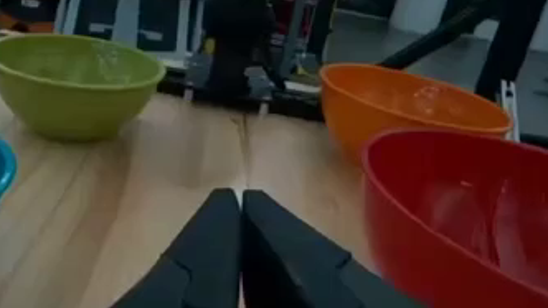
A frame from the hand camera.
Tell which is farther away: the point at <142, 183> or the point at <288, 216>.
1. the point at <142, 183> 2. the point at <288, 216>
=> 1
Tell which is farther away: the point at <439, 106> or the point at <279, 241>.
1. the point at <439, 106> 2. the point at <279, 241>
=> 1
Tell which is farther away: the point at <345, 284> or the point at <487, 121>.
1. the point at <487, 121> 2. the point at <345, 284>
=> 1
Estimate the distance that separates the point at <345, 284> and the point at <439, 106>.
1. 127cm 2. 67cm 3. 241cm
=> 2
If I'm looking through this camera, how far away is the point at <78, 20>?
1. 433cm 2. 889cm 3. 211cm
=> 3
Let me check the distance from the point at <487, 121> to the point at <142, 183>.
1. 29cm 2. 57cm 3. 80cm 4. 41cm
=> 4
